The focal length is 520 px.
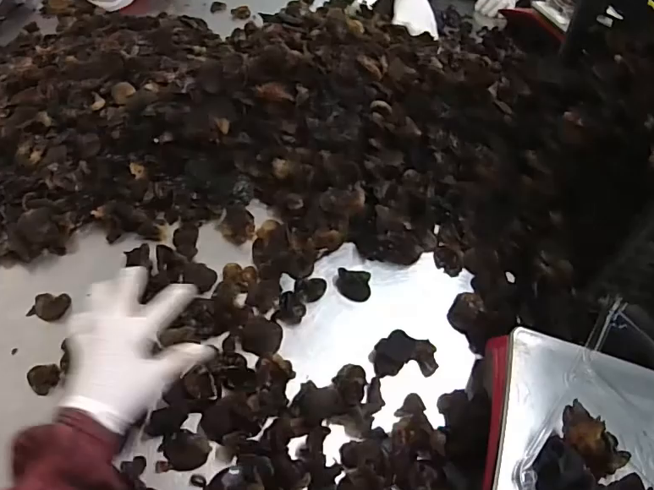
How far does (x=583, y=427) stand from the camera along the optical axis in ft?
1.239

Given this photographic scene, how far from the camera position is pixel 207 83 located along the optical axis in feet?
2.190

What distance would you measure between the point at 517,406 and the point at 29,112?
0.686 meters

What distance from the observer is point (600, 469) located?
38.6cm

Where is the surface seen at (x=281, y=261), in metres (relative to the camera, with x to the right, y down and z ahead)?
(-0.052, 0.019, 0.604)

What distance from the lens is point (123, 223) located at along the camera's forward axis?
0.608m

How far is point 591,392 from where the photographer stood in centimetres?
43.0

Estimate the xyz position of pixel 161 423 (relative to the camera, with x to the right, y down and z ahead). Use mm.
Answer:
(-162, 176, 474)

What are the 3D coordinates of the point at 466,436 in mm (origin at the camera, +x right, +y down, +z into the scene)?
(145, 183, 482)

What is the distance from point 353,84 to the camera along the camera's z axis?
0.676m

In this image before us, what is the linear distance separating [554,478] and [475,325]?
24.7 centimetres

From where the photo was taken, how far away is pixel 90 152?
628 mm

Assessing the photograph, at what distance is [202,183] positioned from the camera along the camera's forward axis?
2.120ft

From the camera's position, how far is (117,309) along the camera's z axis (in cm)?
43.7
